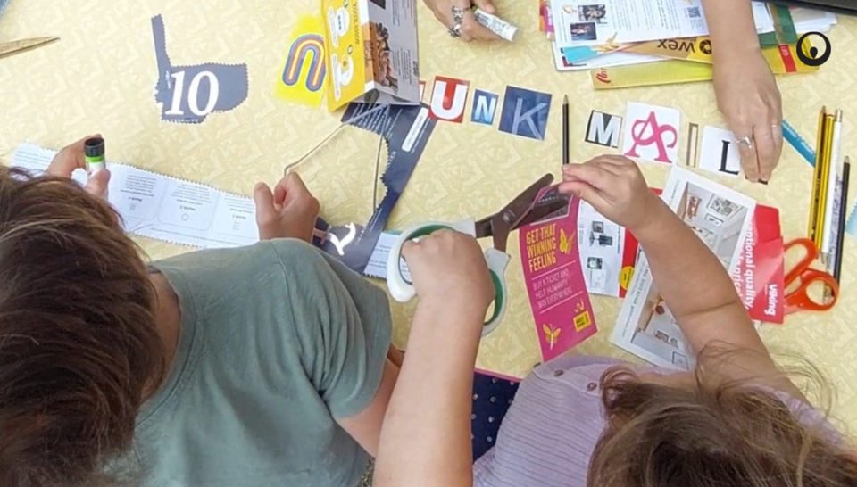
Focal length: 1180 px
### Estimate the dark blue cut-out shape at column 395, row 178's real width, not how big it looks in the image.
10cm

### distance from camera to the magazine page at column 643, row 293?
127cm

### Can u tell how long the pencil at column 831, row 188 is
16cm

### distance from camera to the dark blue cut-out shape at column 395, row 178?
133cm

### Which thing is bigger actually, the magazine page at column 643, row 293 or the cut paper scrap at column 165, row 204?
the cut paper scrap

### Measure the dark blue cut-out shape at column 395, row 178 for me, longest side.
19cm

